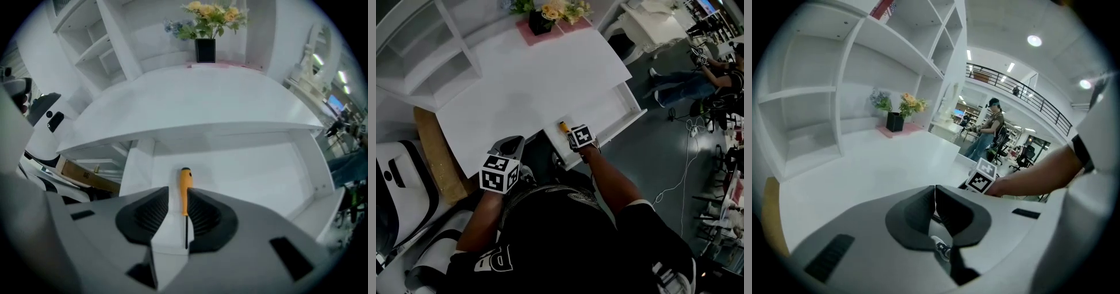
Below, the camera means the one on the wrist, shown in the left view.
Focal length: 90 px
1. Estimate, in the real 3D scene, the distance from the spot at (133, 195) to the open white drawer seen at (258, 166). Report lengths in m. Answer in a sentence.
I get 0.278 m.
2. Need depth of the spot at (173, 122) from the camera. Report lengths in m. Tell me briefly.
About 0.116 m from the camera.
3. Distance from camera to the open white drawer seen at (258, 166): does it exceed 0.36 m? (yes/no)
no
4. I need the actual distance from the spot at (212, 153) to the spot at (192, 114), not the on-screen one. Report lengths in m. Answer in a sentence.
They're about 0.140 m apart.
